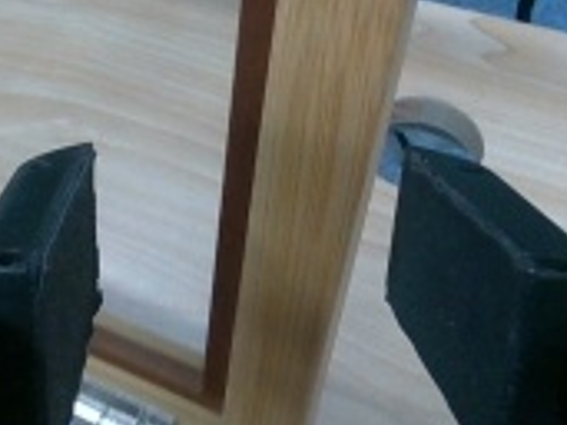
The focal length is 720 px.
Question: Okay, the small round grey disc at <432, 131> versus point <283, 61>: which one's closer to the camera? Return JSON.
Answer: {"answer": "point <283, 61>"}

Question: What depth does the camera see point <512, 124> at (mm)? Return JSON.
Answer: {"answer_mm": 316}

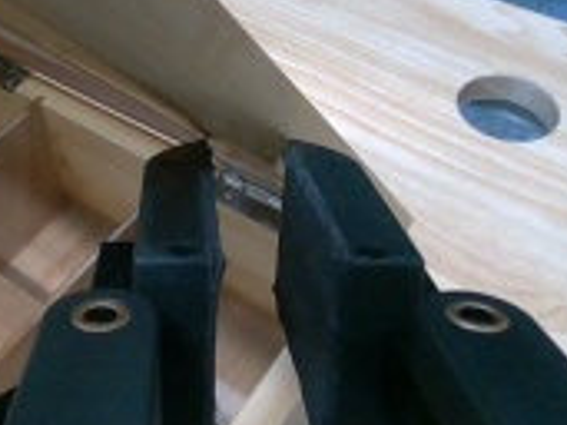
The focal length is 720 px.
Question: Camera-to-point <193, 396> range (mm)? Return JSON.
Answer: {"answer_mm": 79}

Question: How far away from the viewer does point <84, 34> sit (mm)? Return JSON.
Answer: {"answer_mm": 76}

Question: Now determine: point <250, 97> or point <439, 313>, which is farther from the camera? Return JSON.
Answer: {"answer": "point <250, 97>"}

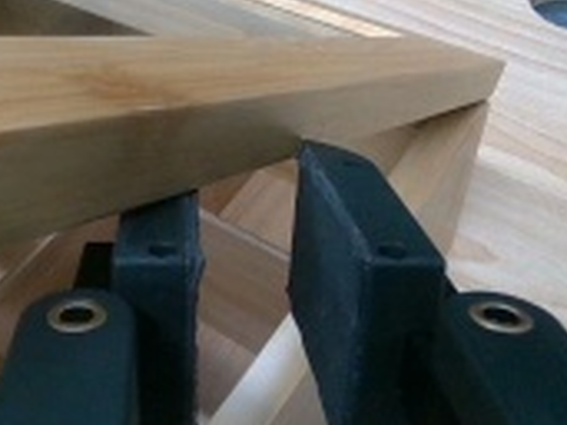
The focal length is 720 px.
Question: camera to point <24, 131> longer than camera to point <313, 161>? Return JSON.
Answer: {"answer": false}

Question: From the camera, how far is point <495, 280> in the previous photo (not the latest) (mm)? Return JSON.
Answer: {"answer_mm": 322}

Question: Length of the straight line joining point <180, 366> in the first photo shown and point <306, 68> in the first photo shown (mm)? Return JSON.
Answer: {"answer_mm": 77}

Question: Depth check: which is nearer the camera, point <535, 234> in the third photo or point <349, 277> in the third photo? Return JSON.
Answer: {"answer": "point <349, 277> in the third photo"}

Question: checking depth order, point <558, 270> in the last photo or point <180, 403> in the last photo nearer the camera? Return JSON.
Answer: {"answer": "point <180, 403> in the last photo"}

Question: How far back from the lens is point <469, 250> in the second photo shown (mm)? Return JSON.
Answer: {"answer_mm": 332}

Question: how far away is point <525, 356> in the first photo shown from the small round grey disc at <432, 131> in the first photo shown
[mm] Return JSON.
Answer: {"answer_mm": 244}

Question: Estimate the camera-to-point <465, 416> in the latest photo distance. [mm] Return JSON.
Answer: {"answer_mm": 66}

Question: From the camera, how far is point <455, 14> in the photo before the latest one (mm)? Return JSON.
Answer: {"answer_mm": 439}

